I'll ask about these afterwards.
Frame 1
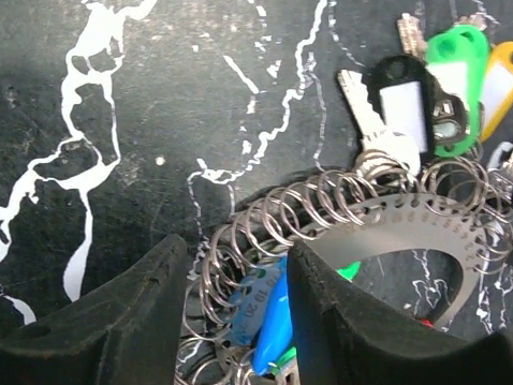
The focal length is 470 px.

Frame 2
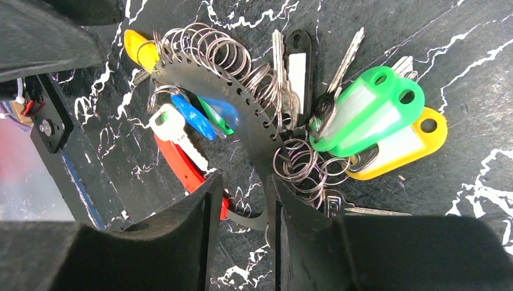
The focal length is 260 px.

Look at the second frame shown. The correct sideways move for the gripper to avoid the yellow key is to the left.
